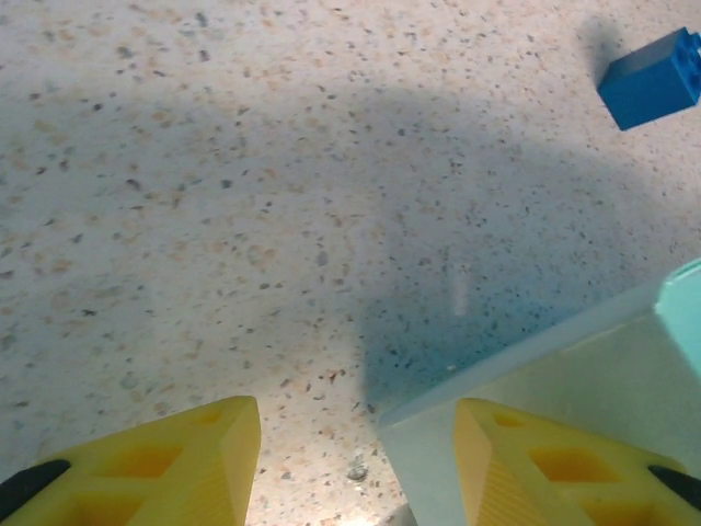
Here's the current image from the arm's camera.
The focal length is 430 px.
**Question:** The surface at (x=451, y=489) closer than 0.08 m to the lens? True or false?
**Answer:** False

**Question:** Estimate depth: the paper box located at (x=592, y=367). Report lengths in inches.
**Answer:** 3.1 in

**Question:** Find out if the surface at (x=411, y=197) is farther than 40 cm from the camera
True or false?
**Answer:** False

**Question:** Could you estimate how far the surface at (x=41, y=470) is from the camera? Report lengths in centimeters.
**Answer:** 6.1 cm

